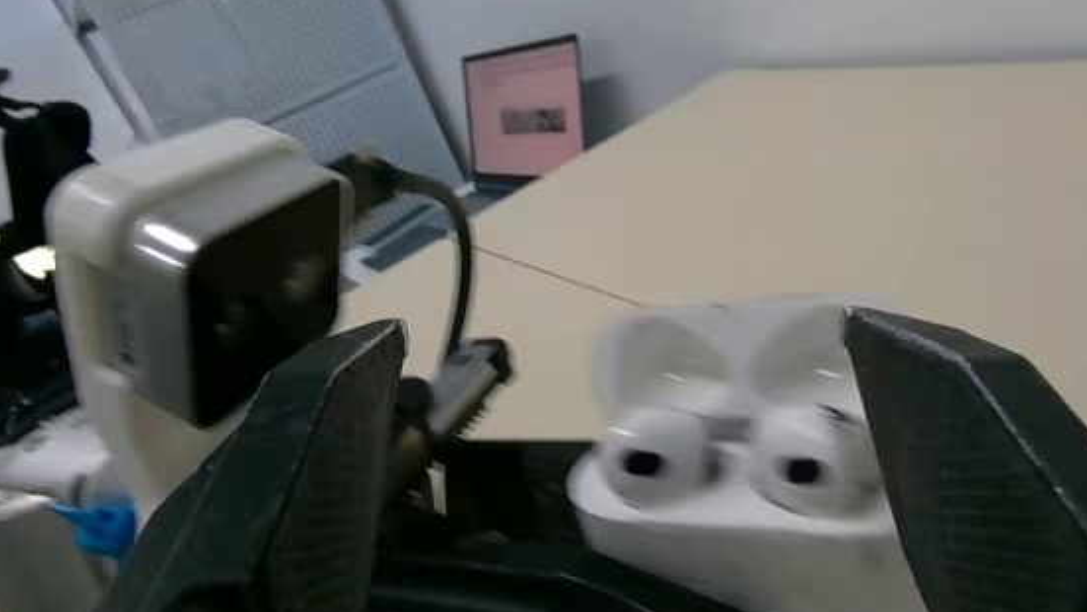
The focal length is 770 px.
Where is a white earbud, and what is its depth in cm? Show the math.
Pixel: (817, 468)
Edges: (814, 405), (814, 514)
Apparent size = 514 − 405 = 109 px
Real size ≈ 1.4 cm
Distance from the camera = focal length × real size / apparent size = 770 × 1.4 / 109 = 9.9 cm
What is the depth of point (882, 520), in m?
0.097
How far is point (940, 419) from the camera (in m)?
0.078
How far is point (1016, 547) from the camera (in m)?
0.065
